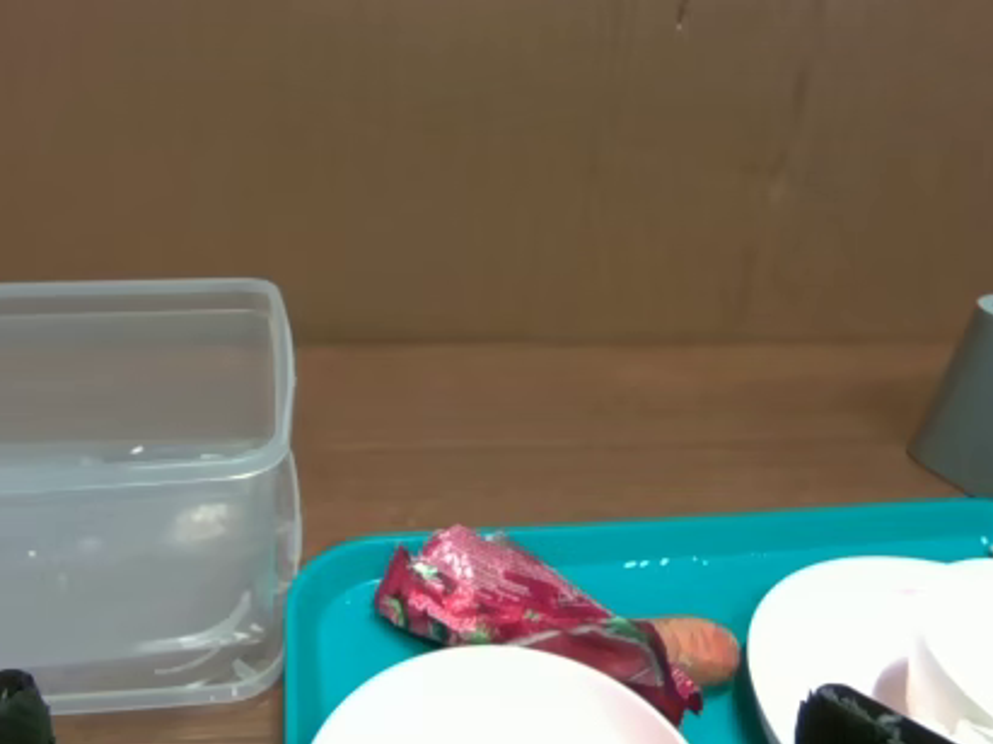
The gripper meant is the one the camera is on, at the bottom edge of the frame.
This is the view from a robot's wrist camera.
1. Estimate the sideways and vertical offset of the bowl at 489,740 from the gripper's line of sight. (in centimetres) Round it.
That's 2cm right and 14cm down.
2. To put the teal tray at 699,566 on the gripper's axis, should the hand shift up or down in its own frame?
It's down.
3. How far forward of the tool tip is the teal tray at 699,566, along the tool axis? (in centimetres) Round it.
25cm ahead.
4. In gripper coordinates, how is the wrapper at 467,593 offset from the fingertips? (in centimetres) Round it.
The gripper should go 2cm right, 13cm down and 19cm forward.
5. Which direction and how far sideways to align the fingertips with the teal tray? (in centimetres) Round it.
14cm right.
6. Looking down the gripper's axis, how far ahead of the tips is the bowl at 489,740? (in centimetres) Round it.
Around 12cm forward.
